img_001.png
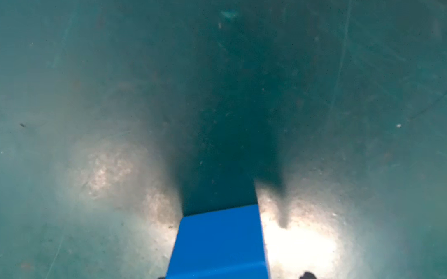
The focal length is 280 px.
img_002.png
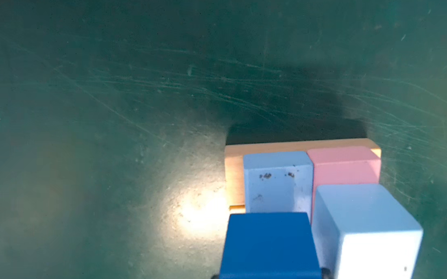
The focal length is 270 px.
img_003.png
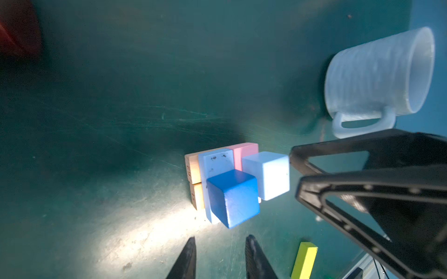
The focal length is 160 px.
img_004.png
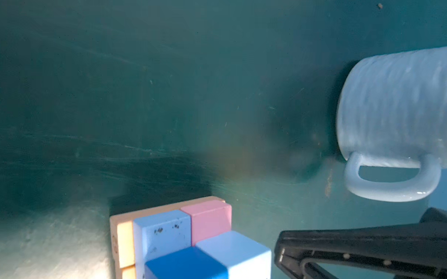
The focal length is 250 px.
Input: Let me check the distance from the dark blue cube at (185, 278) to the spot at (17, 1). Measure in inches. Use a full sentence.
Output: The Euclidean distance from the dark blue cube at (185, 278) to the spot at (17, 1) measures 5.2 inches.
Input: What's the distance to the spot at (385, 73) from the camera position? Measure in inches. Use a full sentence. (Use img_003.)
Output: The camera is separated from the spot at (385, 73) by 7.0 inches.
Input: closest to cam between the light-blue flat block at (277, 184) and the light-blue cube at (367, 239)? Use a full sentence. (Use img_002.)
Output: Looking at the light-blue flat block at (277, 184) and the light-blue cube at (367, 239), the camera sits closer to the light-blue cube.
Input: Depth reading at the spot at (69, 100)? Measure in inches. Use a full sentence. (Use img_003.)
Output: The camera sees the spot at (69, 100) at a depth of 4.2 inches.
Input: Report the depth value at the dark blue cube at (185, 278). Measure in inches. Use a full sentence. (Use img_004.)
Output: In camera coordinates, the dark blue cube at (185, 278) has a depth of 4.1 inches.
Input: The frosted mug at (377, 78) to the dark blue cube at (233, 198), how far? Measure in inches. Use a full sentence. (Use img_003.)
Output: The direct distance between the frosted mug at (377, 78) and the dark blue cube at (233, 198) works out to 8.6 inches.
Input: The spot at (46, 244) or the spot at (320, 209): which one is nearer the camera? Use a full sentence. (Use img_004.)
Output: From the camera's viewpoint, the closer of the spot at (46, 244) and the spot at (320, 209) is the spot at (46, 244).
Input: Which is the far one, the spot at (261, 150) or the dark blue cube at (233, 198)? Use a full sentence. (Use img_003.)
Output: Checking the spot at (261, 150) against the dark blue cube at (233, 198), the farther from the camera turns out to be the spot at (261, 150).
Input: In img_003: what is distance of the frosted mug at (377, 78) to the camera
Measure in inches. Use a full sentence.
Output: The camera is separated from the frosted mug at (377, 78) by 7.2 inches.
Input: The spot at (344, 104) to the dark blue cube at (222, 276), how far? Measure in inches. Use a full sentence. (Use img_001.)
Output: The vector from the spot at (344, 104) to the dark blue cube at (222, 276) has a length of 2.5 inches.
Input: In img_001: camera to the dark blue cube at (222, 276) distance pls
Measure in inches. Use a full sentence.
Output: The estimated depth of the dark blue cube at (222, 276) from the camera is 3.2 inches.
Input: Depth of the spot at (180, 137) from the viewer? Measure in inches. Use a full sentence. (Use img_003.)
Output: In camera coordinates, the spot at (180, 137) has a depth of 5.7 inches.
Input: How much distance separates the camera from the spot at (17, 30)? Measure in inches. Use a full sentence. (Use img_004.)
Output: Judging by eye, the spot at (17, 30) is 3.9 inches from the camera.
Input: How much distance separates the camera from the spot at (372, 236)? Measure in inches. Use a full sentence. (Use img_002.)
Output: The spot at (372, 236) appears at a camera distance of 3.4 inches.
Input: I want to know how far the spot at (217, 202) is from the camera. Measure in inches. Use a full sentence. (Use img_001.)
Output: The spot at (217, 202) lies at roughly 4.2 inches from the camera.
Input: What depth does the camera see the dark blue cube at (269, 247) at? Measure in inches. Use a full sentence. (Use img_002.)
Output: Looking through the camera, the dark blue cube at (269, 247) is about 3.4 inches away.
